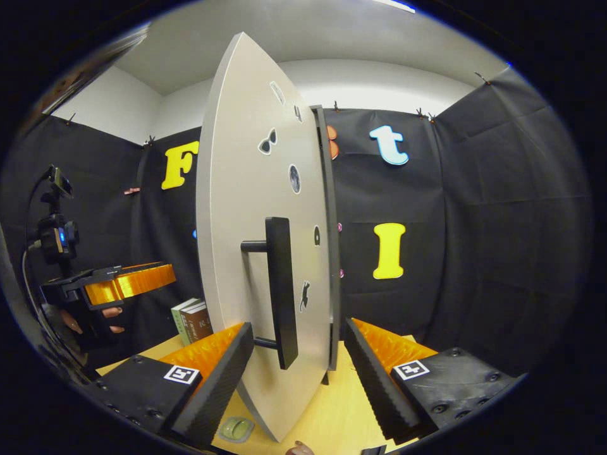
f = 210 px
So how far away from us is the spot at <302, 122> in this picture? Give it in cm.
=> Around 37.5 cm.
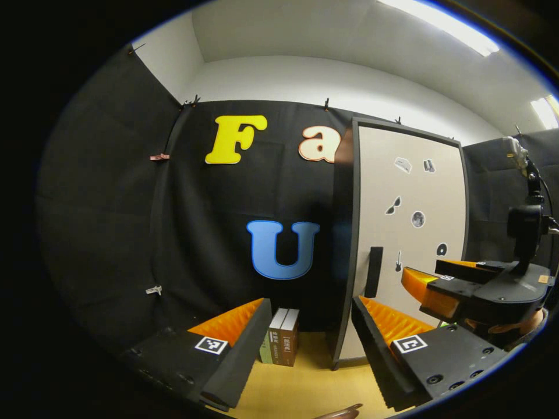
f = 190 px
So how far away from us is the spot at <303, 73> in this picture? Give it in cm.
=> Around 87.4 cm.
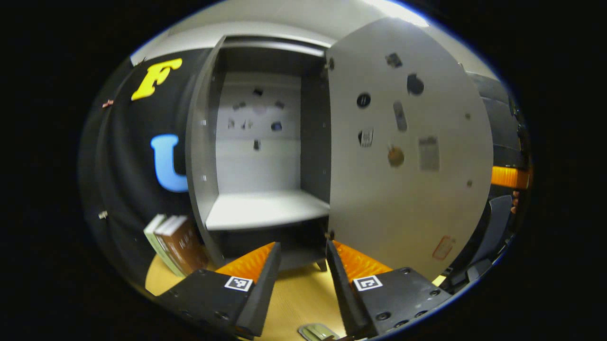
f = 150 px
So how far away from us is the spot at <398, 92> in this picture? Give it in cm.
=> Around 18.5 cm.
